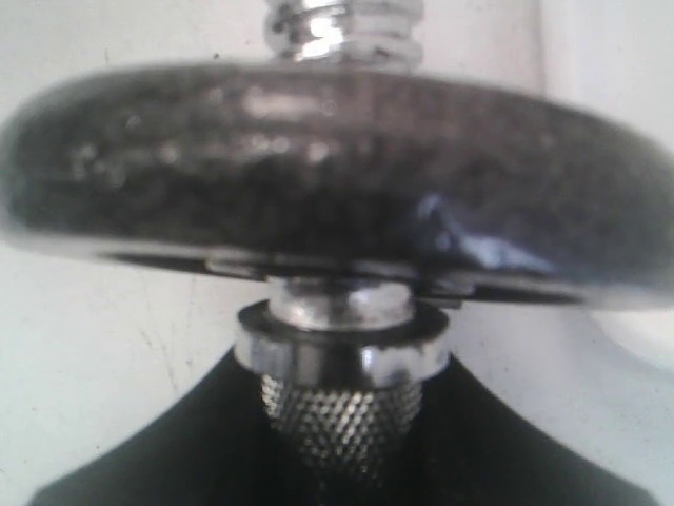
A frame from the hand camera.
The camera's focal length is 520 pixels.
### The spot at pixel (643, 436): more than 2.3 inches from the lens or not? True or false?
True

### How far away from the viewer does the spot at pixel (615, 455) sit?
4.6 inches

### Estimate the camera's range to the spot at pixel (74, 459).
5.1 inches

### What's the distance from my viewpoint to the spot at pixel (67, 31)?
4.9 inches

